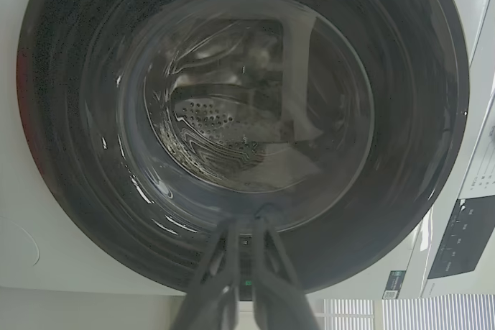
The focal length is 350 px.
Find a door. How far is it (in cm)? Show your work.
Location: (54, 100)
Edge pixels: (23, 123), (463, 123)
Size in the image = 463 - 23 = 440 px
Actual size ~ 48.5 cm
Depth = focal length * actual size / size in the image = 350 * 48.5 / 440 = 38.6 cm
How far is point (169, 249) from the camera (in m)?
0.49
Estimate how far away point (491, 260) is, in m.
0.58
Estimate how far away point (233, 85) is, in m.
0.44
